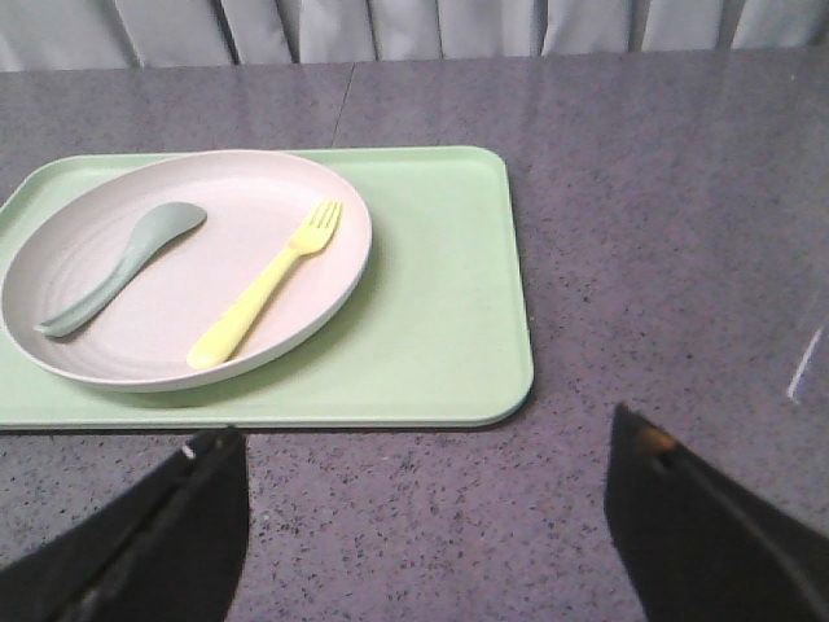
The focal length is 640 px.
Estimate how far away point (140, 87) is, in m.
0.662
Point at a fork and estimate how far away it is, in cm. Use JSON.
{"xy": [223, 337], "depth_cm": 37.8}
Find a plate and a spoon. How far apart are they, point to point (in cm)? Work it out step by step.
Plate: pixel (257, 195), depth ≈ 48.1 cm
Spoon: pixel (165, 220), depth ≈ 44.7 cm
Offset across the image ≈ 6.1 cm
Depth offset = 48.1 - 44.7 = 3.4 cm
Total distance = √(offset across the image² + depth offset²) = √(6.1² + 3.4²) = 7.0 cm
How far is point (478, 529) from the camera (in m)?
0.290
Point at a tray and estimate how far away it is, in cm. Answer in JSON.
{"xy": [428, 344], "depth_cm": 36.9}
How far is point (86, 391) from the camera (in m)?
0.360
